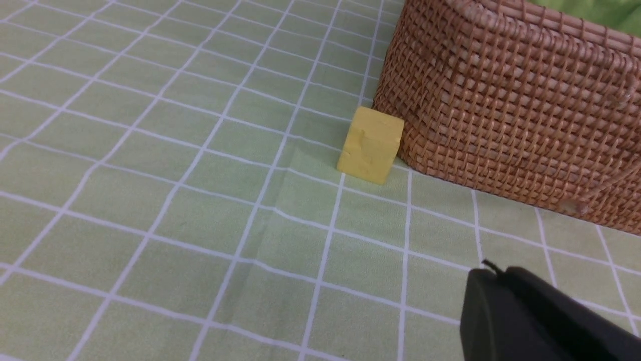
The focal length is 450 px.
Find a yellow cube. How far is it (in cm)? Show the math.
Pixel: (372, 142)
Endpoints: (360, 178), (382, 113)
Apparent size = √((382 - 360)² + (178 - 113)²) = 69 px
Physical size ≈ 4.6 cm
Depth = focal length · physical size / apparent size = 450 · 4.6 / 69 = 30.0 cm
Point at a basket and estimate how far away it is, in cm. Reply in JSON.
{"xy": [508, 83], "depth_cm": 27.4}
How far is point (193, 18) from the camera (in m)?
0.420
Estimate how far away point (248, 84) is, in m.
0.364
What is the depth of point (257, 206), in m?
0.273
